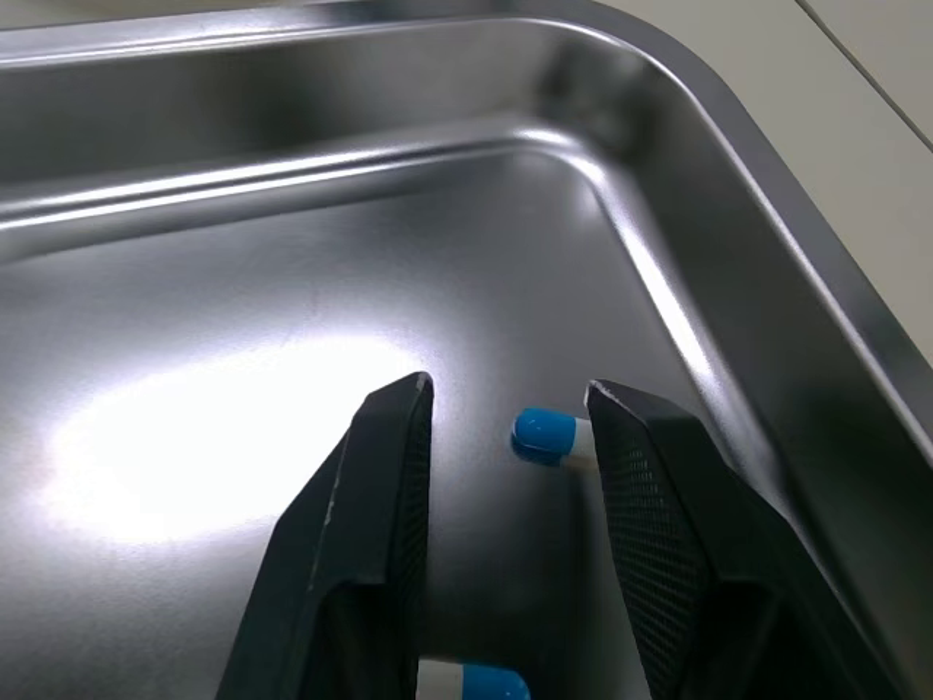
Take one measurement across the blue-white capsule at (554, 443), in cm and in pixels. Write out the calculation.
Actual span ~ 1.0 cm
Edge pixels: (552, 466), (559, 411)
Span in the image = sqrt((559 - 552)**2 + (466 - 411)**2) = 55 px
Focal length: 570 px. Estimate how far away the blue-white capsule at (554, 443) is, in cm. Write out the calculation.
Distance from the camera = focal length * actual span / span in the image = 570 * 1.0 / 55 = 10.4 cm
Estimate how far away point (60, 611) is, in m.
0.087
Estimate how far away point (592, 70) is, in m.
0.132
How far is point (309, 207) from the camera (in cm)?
12.8
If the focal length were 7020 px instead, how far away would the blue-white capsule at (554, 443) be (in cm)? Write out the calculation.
Distance from the camera = focal length * actual span / span in the image = 7020 * 1.0 / 55 = 127.6 cm
